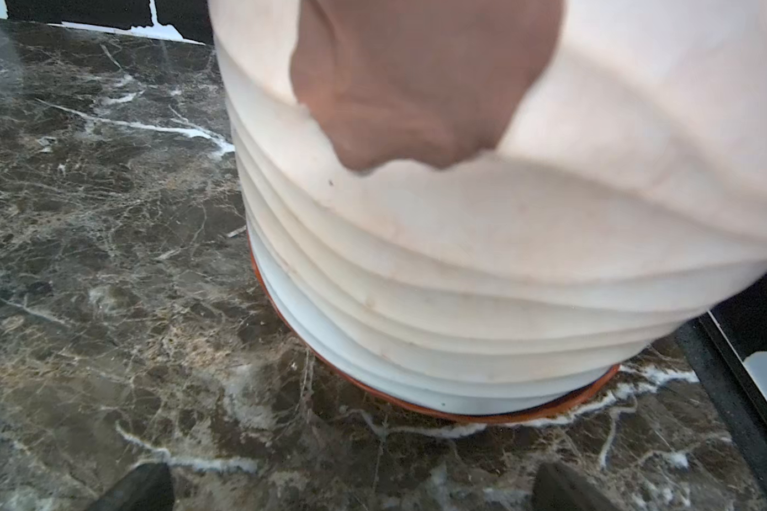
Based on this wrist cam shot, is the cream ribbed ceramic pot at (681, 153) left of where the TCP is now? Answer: No
